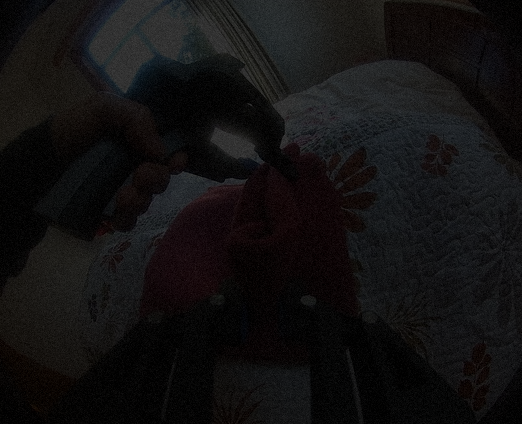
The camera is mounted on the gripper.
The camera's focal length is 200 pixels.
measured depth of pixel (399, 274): 209 millimeters.
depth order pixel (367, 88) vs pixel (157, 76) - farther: Pixel (367, 88).
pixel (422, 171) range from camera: 217 millimeters.
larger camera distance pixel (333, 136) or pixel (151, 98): Pixel (333, 136).
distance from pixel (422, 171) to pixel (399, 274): 151 millimeters.
